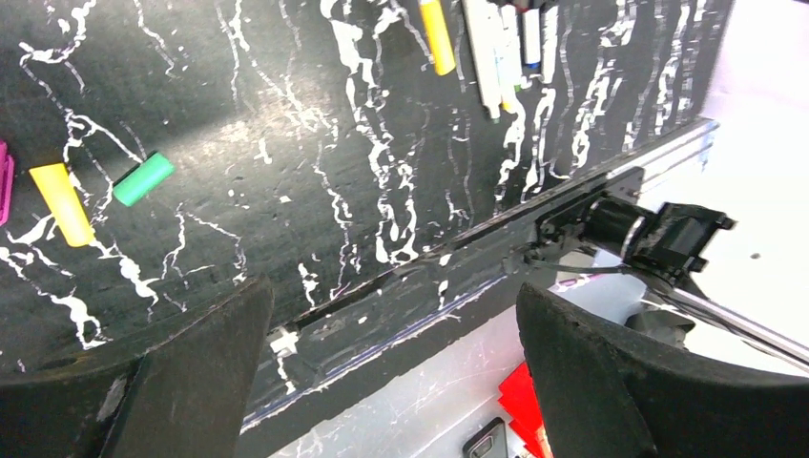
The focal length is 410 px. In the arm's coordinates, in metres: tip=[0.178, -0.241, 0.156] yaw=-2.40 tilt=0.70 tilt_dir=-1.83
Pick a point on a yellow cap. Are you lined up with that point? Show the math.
Yellow cap: at (49, 176)
Going straight down, the gripper lands at: (259, 168)
Offset right in the picture ≈ -0.098 m
Offset up in the picture ≈ 0.022 m
Picture right, in the arm's axes = (cos(yaw), sin(yaw)) = (cos(-2.40), sin(-2.40)) = (-0.737, -0.675)
Picture up, in the arm's axes = (-sin(yaw), cos(yaw)) = (0.675, -0.737)
Move = offset right × picture right + offset up × picture up = -0.098 × (-0.737, -0.675) + 0.022 × (0.675, -0.737) = (0.087, 0.050) m
New position = tip + move = (0.178, -0.241) + (0.087, 0.050) = (0.265, -0.191) m
Distance to move = √(0.087² + 0.050²) = 0.100 m
Lined up (within 0.02 m)? 0.100 ≥ 0.02, so no
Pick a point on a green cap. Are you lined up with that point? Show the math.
Green cap: at (155, 169)
Going straight down, the gripper lands at: (259, 168)
Offset right in the picture ≈ -0.055 m
Offset up in the picture ≈ 0.014 m
Picture right, in the arm's axes = (cos(yaw), sin(yaw)) = (cos(-2.40), sin(-2.40)) = (-0.737, -0.675)
Picture up, in the arm's axes = (-sin(yaw), cos(yaw)) = (0.675, -0.737)
Move = offset right × picture right + offset up × picture up = -0.055 × (-0.737, -0.675) + 0.014 × (0.675, -0.737) = (0.050, 0.027) m
New position = tip + move = (0.178, -0.241) + (0.050, 0.027) = (0.228, -0.214) m
Distance to move = √(0.050² + 0.027²) = 0.057 m
Lined up (within 0.02 m)? 0.057 ≥ 0.02, so no
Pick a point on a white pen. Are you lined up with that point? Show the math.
White pen: at (479, 29)
Going straight down, the gripper lands at: (259, 168)
Offset right in the picture ≈ 0.169 m
Offset up in the picture ≈ 0.070 m
Picture right, in the arm's axes = (cos(yaw), sin(yaw)) = (cos(-2.40), sin(-2.40)) = (-0.737, -0.675)
Picture up, in the arm's axes = (-sin(yaw), cos(yaw)) = (0.675, -0.737)
Move = offset right × picture right + offset up × picture up = 0.169 × (-0.737, -0.675) + 0.070 × (0.675, -0.737) = (-0.077, -0.166) m
New position = tip + move = (0.178, -0.241) + (-0.077, -0.166) = (0.101, -0.407) m
Distance to move = √((-0.077)² + (-0.166)²) = 0.183 m
Lined up (within 0.02 m)? 0.183 ≥ 0.02, so no
